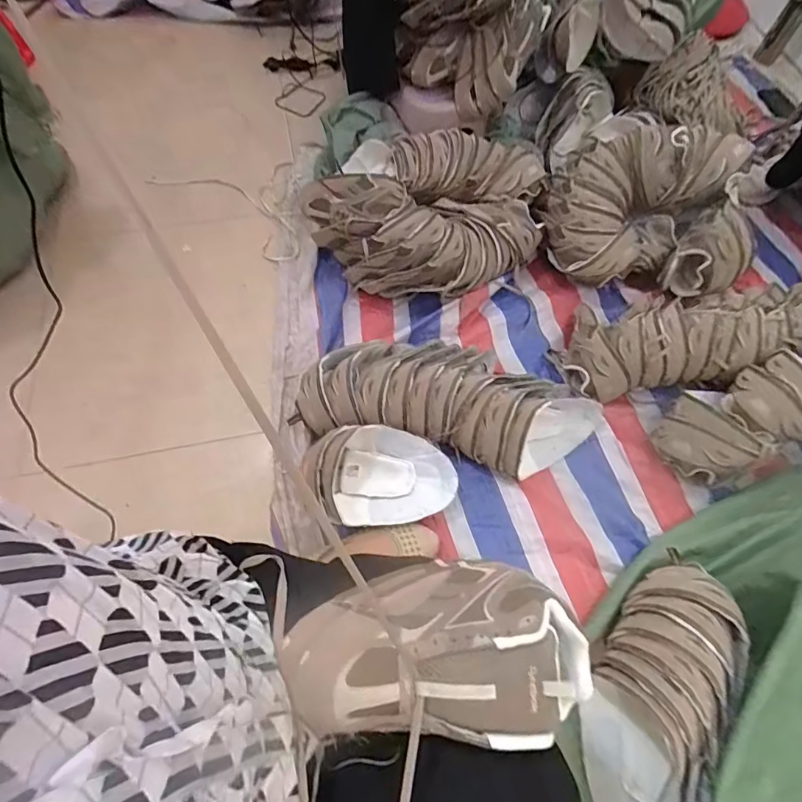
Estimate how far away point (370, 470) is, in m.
0.740
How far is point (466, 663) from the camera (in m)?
0.344
